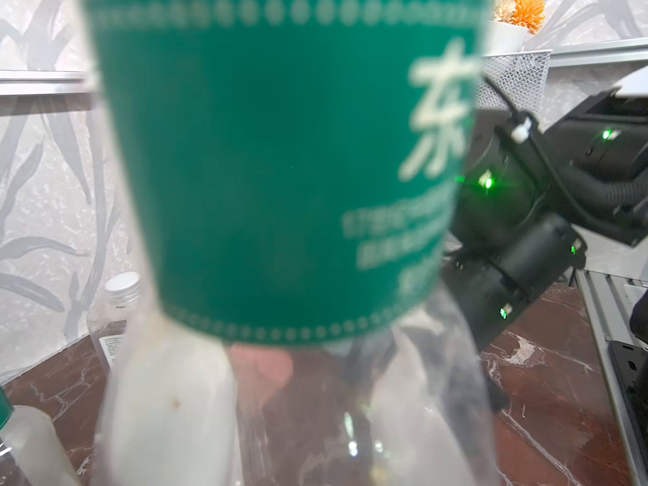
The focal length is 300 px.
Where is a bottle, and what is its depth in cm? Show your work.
Position in the image: (110, 311)
Endpoints: (89, 310), (126, 324)
Span in the image = sqrt((126 - 89)**2 + (324 - 310)**2) = 40 px
Actual span ~ 4.5 cm
Depth = focal length * actual span / span in the image = 300 * 4.5 / 40 = 33.8 cm
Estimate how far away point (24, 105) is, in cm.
44.2
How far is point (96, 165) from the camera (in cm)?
53.4
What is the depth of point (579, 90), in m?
0.515
